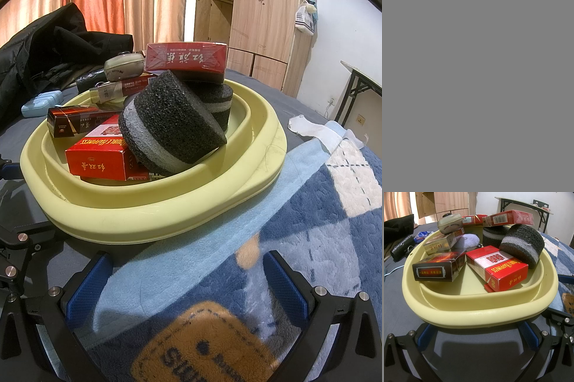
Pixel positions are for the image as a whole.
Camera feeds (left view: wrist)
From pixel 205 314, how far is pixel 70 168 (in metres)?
0.14

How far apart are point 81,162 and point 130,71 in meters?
0.13

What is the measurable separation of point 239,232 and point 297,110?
0.28 metres

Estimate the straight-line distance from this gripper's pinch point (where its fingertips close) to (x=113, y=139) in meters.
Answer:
0.10

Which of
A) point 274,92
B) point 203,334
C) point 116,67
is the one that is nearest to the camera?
point 203,334

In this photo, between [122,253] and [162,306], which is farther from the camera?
[122,253]

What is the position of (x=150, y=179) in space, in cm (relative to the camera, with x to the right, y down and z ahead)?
(-2.8, -0.8, 12.5)

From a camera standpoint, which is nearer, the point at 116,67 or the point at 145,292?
the point at 145,292

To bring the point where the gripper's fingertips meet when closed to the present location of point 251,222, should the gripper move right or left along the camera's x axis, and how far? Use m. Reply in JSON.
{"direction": "right", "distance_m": 0.040}

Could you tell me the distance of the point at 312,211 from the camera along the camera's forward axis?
11.6 cm

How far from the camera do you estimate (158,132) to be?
9.7 cm

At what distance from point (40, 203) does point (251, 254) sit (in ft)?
0.44

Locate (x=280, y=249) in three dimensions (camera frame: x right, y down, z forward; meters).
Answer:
(0.055, 0.035, 0.098)

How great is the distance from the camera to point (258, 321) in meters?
0.07

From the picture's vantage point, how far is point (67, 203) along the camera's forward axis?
8.2 cm

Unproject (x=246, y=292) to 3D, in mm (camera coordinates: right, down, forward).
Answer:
(30, 53, 81)

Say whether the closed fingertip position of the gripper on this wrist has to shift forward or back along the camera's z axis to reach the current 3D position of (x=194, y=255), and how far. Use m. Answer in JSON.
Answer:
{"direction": "back", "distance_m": 0.031}

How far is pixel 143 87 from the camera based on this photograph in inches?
7.96

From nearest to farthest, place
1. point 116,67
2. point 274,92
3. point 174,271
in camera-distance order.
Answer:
point 174,271, point 116,67, point 274,92

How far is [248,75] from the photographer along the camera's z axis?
1465 millimetres

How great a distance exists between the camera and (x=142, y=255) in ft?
0.32

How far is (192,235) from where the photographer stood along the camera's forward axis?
104 millimetres

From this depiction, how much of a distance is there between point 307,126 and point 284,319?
251 millimetres

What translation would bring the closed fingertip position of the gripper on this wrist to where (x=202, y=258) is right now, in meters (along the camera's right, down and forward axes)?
(0.008, -0.009, -0.032)

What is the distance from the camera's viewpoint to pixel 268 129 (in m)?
0.12

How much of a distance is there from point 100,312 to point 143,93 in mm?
126
